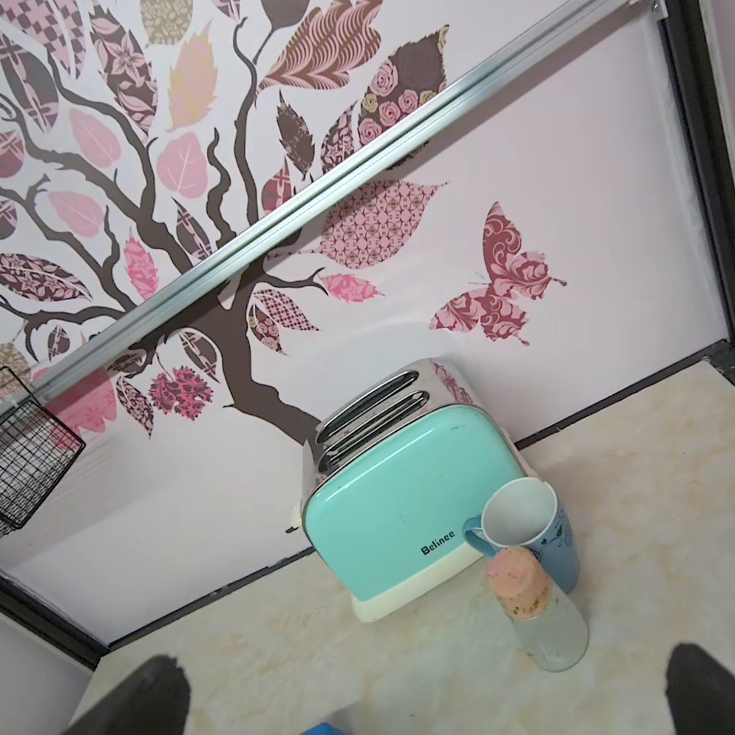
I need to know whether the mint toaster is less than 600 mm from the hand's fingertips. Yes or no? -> Yes.
